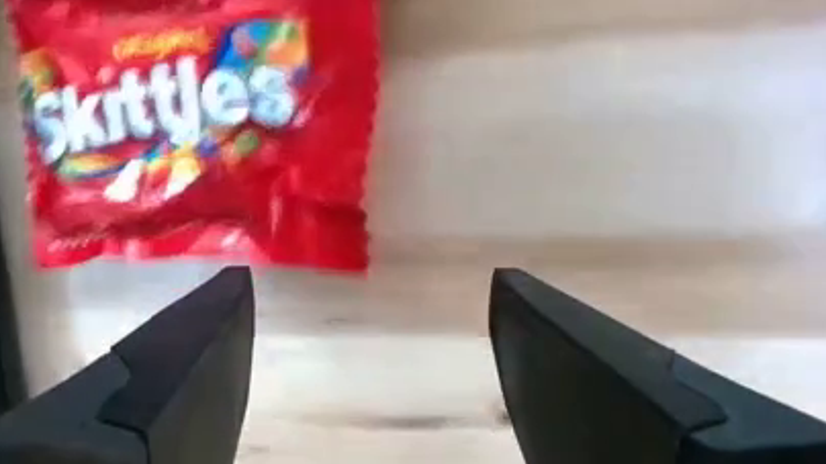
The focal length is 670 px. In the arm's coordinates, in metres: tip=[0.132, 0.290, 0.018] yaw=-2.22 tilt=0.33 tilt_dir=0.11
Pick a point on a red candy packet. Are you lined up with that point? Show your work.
Red candy packet: at (197, 101)
Going straight down, the gripper lands at: (400, 265)
Error right in the image: about -0.040 m
Error up in the image: about 0.034 m
Image right, in the arm's axes = (cos(yaw), sin(yaw)) = (cos(-2.22), sin(-2.22)) = (-0.605, -0.797)
Image up, in the arm's axes = (-sin(yaw), cos(yaw)) = (0.797, -0.605)
Move = error right * image right + error up * image up = -0.040 * (-0.605, -0.797) + 0.034 * (0.797, -0.605) = (0.051, 0.011) m
New position = tip + move = (0.132, 0.290) + (0.051, 0.011) = (0.183, 0.301) m
Length of the move = sqrt(0.051^2 + 0.011^2) = 0.052 m
Lined up (within 0.02 m)? 0.052 >= 0.02, so no
